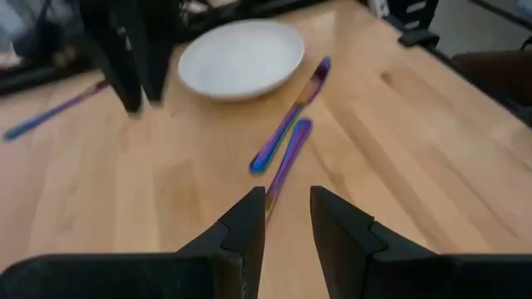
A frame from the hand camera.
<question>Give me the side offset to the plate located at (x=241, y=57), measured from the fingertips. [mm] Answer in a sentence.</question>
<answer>Compared with the fingertips, the plate located at (x=241, y=57) sits off to the side by 55 millimetres left.</answer>
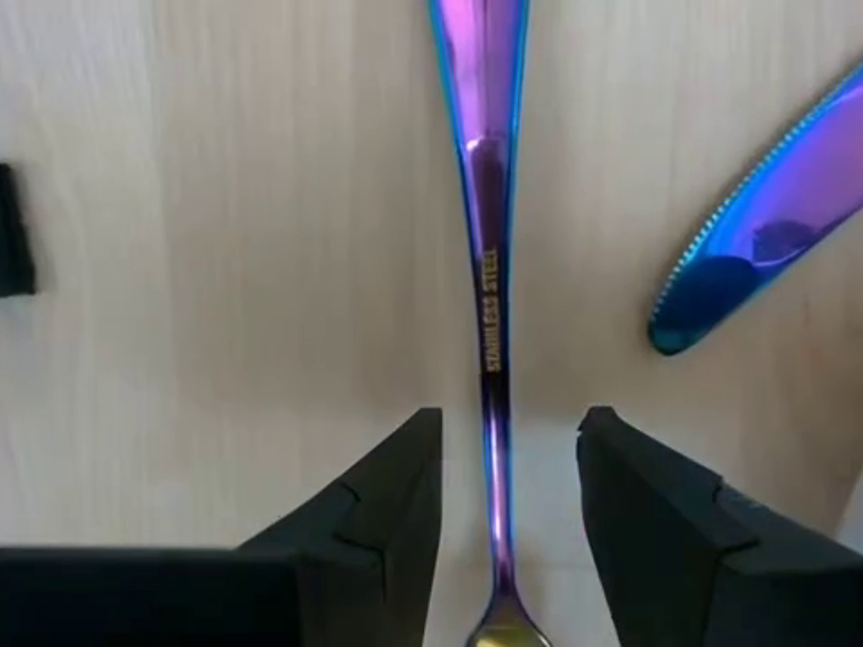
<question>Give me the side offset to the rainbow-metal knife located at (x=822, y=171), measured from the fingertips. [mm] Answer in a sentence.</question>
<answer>Compared with the fingertips, the rainbow-metal knife located at (x=822, y=171) sits off to the side by 55 millimetres right.</answer>
